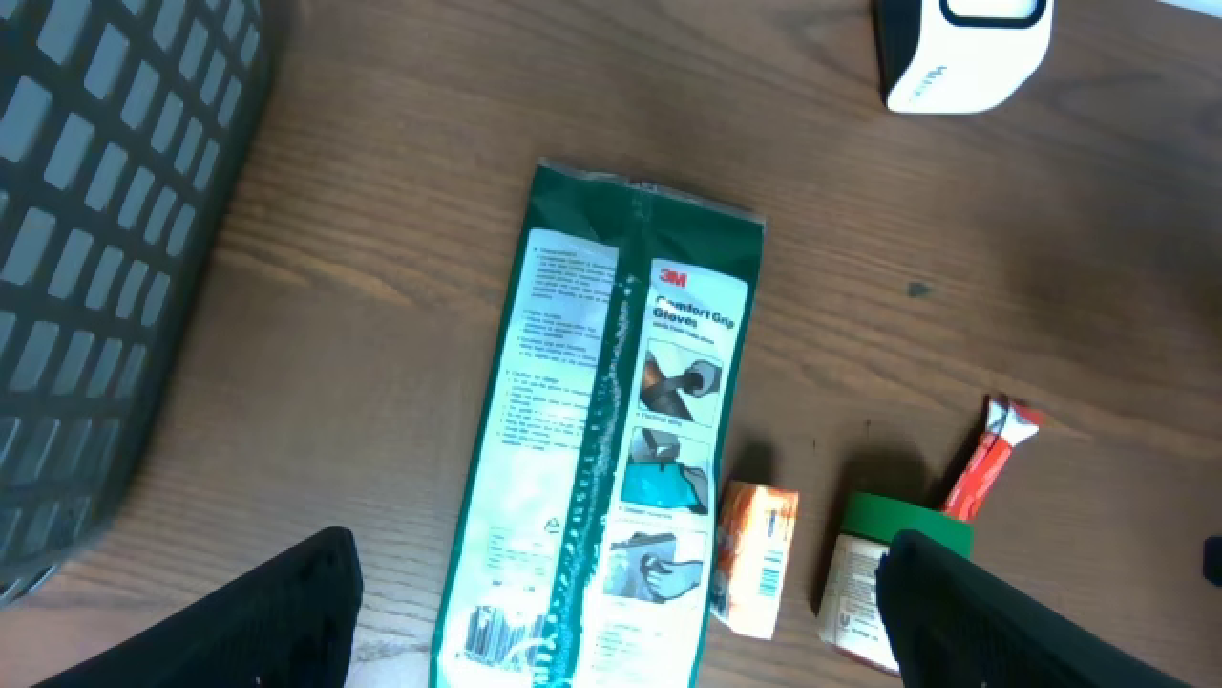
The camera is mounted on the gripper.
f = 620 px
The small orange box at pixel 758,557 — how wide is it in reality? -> 35mm
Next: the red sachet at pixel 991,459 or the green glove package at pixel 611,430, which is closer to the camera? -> the green glove package
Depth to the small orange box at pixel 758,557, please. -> 318mm
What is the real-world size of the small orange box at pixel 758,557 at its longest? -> 76mm
